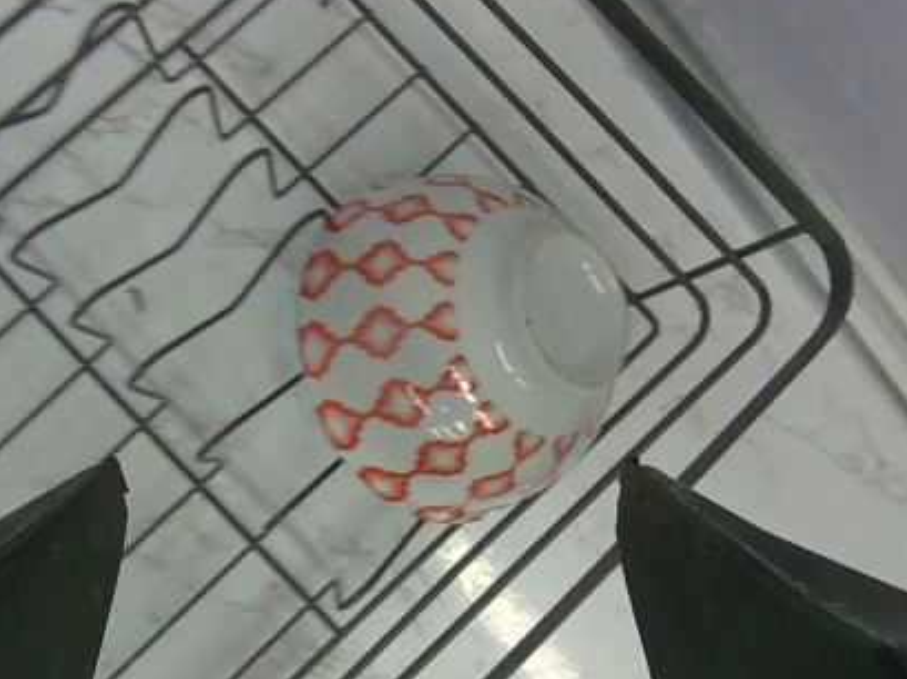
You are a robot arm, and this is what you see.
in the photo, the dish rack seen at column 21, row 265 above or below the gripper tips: above
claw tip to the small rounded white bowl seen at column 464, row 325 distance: 0.10 meters
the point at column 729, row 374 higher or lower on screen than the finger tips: higher
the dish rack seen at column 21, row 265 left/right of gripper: left
